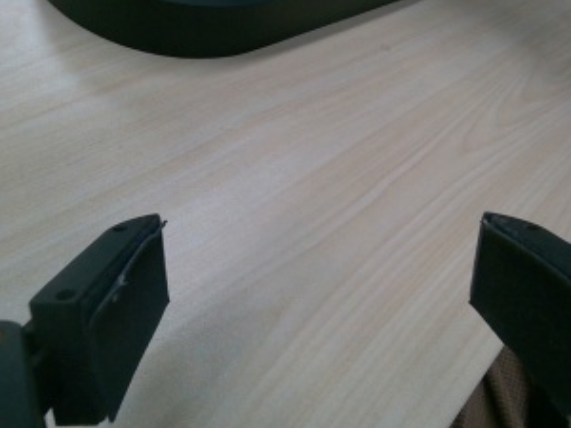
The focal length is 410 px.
(1) How far is the spot at pixel column 537, row 44 from me, looking through this camera (mm)? Tell me briefly.
Solution: Estimated at 313 mm.
(2) How far is the spot at pixel column 455, row 369 from me, looking through this camera (mm)? Tell me briefly.
Solution: Estimated at 160 mm.
(3) How far is the spot at pixel column 351, row 122 from me, looking through this camera (mm)? Tell me briefly.
Solution: Estimated at 213 mm.
